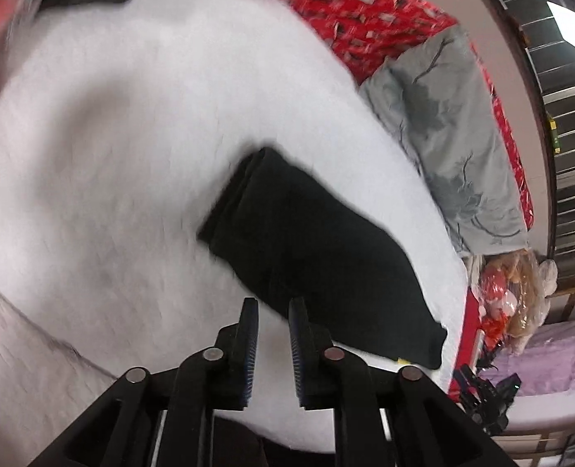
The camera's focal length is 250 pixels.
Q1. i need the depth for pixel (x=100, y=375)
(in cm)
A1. From where the picture was taken, pixel (x=100, y=375) is about 12.6 centimeters away.

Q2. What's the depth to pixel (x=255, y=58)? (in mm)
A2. From the viewpoint of this photo, pixel (x=255, y=58) is 257 millimeters away.

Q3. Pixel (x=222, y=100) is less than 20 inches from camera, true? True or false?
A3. True.

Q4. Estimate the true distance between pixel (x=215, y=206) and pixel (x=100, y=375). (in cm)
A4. Pixel (x=100, y=375) lies at a distance from pixel (x=215, y=206) of about 16.1 centimeters.

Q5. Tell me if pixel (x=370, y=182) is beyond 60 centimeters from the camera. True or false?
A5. False.

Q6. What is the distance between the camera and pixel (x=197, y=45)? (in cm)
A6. Along the camera's viewing axis, pixel (x=197, y=45) is 20.7 centimeters out.

